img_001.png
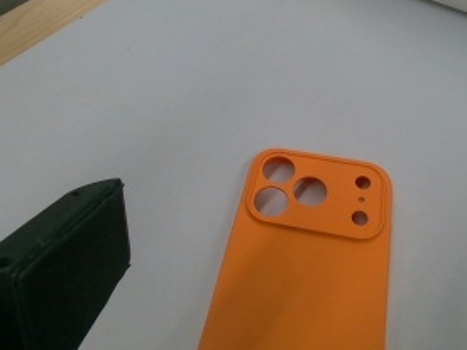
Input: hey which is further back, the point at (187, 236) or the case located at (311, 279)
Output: the point at (187, 236)
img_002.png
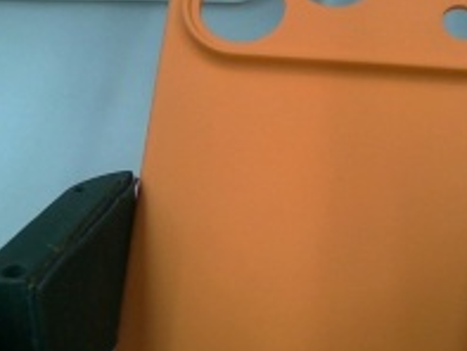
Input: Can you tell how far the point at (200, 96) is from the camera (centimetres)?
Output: around 9.3 centimeters
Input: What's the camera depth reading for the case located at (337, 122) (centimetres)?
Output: around 8.9 centimeters
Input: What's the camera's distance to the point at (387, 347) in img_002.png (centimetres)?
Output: around 7.8 centimeters
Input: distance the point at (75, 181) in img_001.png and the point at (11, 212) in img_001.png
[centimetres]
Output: around 3.7 centimeters
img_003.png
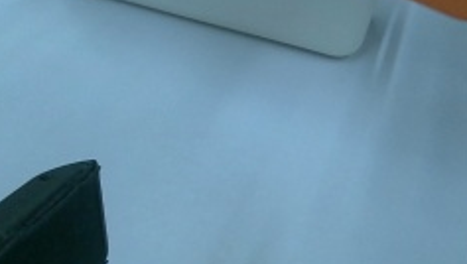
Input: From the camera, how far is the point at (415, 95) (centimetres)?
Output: around 28.4 centimeters
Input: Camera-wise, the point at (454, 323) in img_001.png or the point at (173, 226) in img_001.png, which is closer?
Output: the point at (454, 323) in img_001.png
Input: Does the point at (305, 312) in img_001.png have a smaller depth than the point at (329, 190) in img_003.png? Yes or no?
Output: yes
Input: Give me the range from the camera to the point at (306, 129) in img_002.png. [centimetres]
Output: around 8.9 centimeters
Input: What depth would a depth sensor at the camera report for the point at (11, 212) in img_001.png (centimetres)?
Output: around 21.4 centimeters
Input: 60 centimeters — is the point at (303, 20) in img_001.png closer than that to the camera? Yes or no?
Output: yes
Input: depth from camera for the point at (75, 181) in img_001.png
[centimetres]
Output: around 22.0 centimeters
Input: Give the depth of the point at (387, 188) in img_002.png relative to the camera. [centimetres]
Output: around 8.5 centimeters
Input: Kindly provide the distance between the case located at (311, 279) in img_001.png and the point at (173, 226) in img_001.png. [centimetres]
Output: around 7.8 centimeters
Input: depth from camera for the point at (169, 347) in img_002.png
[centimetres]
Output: around 8.2 centimeters
